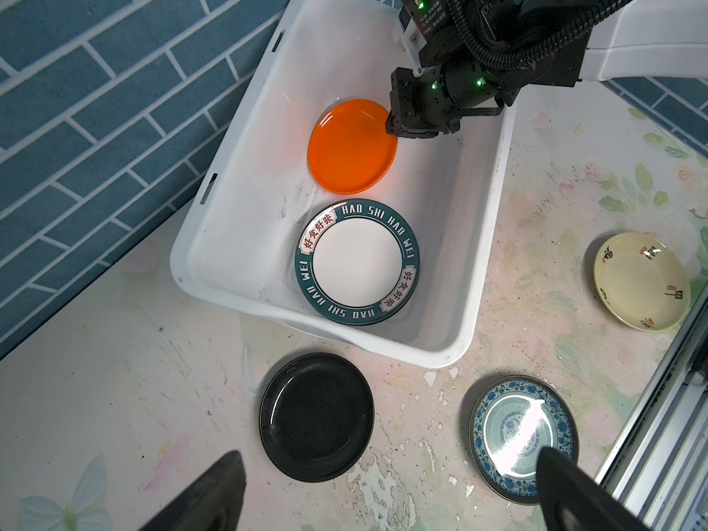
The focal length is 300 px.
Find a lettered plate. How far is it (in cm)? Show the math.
Pixel: (357, 257)
Opposite edges: (345, 200), (369, 324)
Apparent size = sqrt((369 - 345)^2 + (324 - 200)^2) = 126 px
Real size ≈ 17.7 cm
Distance from the camera = focal length * real size / apparent size = 300 * 17.7 / 126 = 42.1 cm
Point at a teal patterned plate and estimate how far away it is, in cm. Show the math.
Pixel: (522, 419)
Opposite edges: (483, 478), (558, 395)
Apparent size = sqrt((558 - 483)^2 + (478 - 395)^2) = 112 px
Real size ≈ 14.8 cm
Distance from the camera = focal length * real size / apparent size = 300 * 14.8 / 112 = 39.6 cm
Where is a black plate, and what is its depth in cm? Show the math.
Pixel: (316, 415)
Opposite edges: (259, 417), (374, 417)
Apparent size = 374 - 259 = 115 px
Real size ≈ 14.9 cm
Distance from the camera = focal length * real size / apparent size = 300 * 14.9 / 115 = 38.9 cm
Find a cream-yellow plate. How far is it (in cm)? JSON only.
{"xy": [640, 275], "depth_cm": 48.0}
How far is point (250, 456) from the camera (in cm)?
39.2
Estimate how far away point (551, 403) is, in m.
0.417
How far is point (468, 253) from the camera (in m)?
0.352
